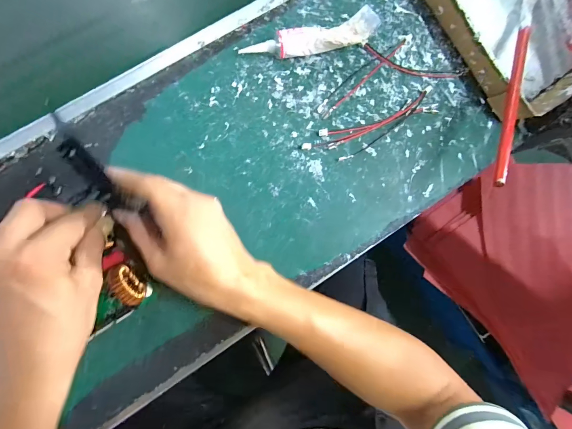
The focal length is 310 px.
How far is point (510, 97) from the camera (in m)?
0.307
